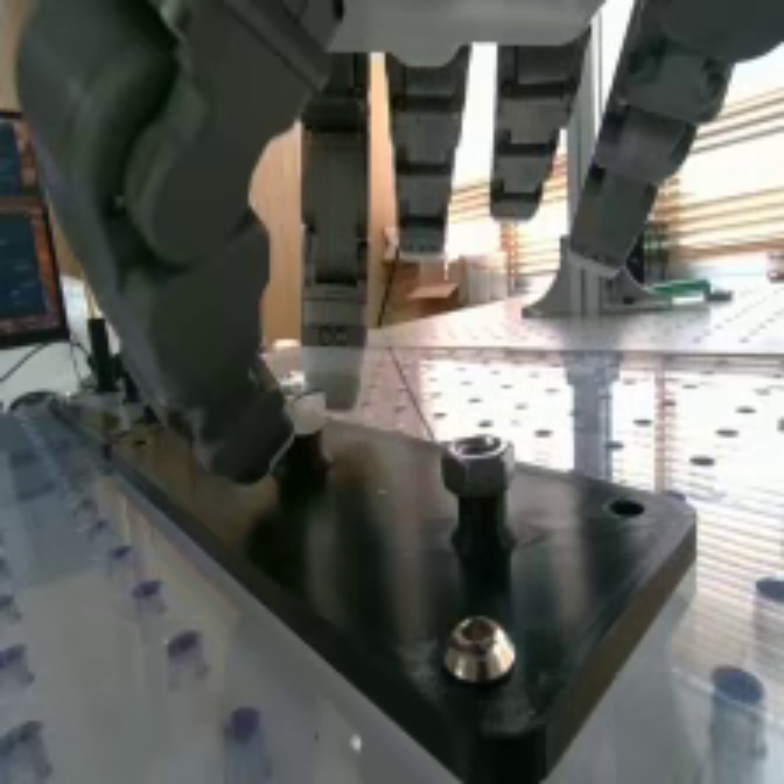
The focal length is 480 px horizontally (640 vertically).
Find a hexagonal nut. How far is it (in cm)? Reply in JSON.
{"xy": [477, 467], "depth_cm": 8.6}
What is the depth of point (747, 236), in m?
2.082
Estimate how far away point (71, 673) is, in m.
0.084
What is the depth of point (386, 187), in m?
3.635
